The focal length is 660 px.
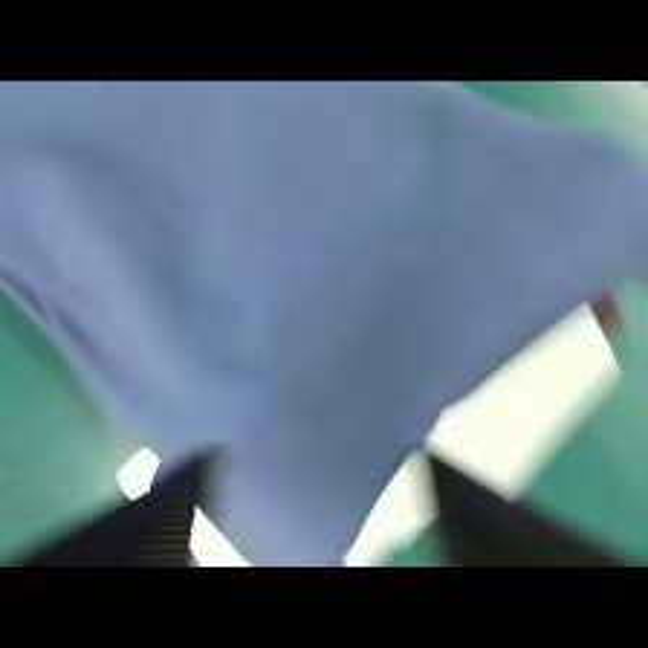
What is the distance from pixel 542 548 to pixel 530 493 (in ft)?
0.950

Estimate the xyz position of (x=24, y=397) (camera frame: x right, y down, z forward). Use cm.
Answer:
(-15.7, 2.3, 40.5)

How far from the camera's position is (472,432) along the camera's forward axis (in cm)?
37.4

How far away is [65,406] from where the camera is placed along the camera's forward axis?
0.402 metres

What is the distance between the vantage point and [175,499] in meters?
0.131

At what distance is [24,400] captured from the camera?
405 millimetres

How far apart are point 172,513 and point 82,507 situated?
11.95 inches

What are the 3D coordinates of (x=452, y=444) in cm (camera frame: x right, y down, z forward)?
(9.7, 4.8, 37.5)

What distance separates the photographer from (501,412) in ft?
1.219

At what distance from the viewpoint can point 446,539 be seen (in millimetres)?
130

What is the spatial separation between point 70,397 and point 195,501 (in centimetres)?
28.9

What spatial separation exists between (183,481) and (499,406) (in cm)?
27.2

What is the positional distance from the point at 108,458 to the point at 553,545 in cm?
32.9

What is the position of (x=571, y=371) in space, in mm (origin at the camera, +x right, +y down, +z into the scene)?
(160, 6, 365)

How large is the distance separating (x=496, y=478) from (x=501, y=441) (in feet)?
0.071

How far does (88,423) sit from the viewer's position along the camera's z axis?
0.400 m

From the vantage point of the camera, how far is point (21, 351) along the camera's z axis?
403mm

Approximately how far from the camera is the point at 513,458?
0.375 meters
